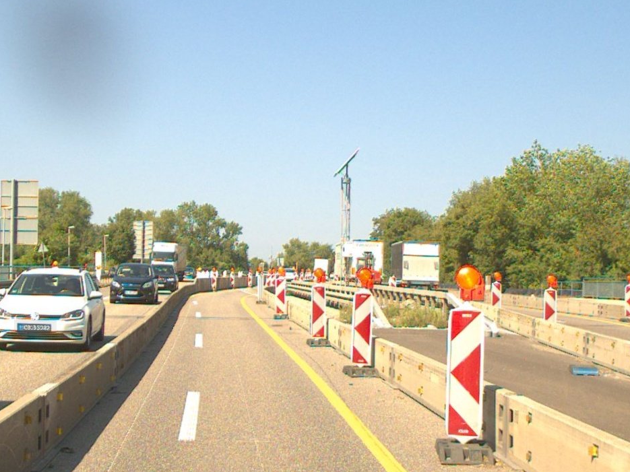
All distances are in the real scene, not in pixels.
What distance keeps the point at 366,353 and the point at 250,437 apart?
682 centimetres

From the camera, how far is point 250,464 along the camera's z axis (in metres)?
8.50

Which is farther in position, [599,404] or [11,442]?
[599,404]

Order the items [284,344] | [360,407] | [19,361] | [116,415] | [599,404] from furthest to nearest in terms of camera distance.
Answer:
[284,344], [19,361], [599,404], [360,407], [116,415]

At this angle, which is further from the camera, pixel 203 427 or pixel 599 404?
pixel 599 404

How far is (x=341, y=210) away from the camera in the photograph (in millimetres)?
50381

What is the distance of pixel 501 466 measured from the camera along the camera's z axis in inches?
340

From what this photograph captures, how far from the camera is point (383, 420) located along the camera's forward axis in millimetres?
11150

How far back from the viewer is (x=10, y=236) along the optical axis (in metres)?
68.8

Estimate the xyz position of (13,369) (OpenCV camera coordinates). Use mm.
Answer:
(-4441, 1874, 15774)

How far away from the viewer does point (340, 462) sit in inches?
335

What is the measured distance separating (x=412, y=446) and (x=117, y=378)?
526 centimetres

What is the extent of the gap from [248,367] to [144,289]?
27.6 metres

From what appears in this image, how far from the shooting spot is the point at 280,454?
891 cm

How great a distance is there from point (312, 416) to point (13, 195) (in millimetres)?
60693

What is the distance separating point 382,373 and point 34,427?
886cm

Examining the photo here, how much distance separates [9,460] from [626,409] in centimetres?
791

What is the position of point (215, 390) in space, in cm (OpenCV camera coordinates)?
(-124, 184, 1351)

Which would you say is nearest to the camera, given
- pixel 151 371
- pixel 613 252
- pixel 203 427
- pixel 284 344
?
pixel 203 427

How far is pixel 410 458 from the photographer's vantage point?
882cm

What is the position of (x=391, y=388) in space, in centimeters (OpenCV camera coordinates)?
(100, 190, 1414)

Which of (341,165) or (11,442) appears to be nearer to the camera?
(11,442)

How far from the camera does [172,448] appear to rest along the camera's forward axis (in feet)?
30.0
